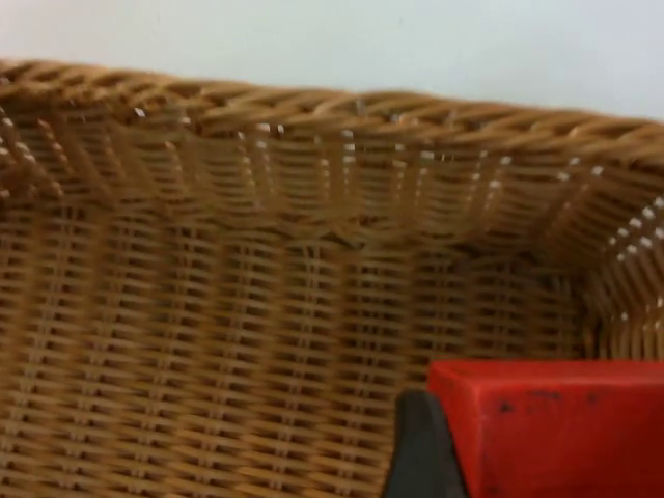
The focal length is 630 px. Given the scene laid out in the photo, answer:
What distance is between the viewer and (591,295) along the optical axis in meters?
0.22

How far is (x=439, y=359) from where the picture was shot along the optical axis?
223mm

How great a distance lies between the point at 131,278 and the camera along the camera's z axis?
242 millimetres

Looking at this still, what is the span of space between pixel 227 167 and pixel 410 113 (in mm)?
65

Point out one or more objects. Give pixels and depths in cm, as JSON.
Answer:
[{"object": "red cube", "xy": [549, 425], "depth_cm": 8.3}]

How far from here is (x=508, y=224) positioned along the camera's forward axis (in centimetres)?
21.7

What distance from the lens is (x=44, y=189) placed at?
246 millimetres

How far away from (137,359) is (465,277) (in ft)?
0.41

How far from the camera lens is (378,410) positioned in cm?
22.3

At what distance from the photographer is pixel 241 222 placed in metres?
0.24

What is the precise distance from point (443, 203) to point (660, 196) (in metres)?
0.06

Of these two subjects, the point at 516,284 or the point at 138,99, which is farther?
the point at 516,284

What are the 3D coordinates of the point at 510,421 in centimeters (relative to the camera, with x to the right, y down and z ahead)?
(2.4, 2.0, 8.3)

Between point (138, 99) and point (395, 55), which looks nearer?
point (138, 99)

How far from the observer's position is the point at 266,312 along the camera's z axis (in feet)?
0.77

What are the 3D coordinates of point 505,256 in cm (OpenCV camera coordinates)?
(6.3, -0.4, 22.8)

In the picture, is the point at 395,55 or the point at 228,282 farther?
the point at 395,55

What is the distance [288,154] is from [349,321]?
65 mm
